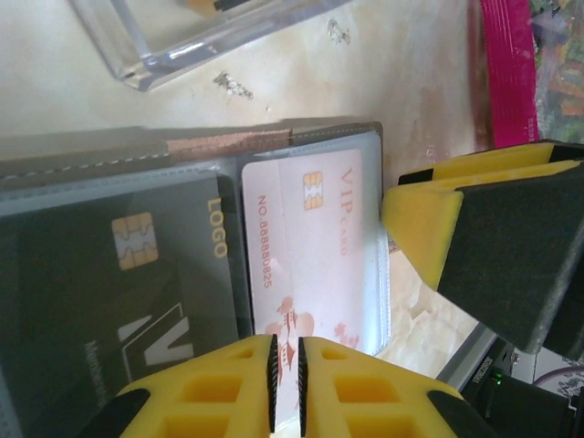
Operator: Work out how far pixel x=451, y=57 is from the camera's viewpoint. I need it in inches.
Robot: I'd say 7.9in.
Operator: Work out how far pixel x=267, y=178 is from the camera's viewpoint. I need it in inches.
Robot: I'd say 4.0in.
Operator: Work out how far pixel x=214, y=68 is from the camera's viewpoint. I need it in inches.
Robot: I'd say 3.8in.
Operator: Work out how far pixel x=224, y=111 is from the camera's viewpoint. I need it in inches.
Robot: I'd say 3.9in.
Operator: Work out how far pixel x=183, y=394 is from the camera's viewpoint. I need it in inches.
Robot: I'd say 2.6in.
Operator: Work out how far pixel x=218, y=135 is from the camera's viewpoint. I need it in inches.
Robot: I'd say 3.9in.
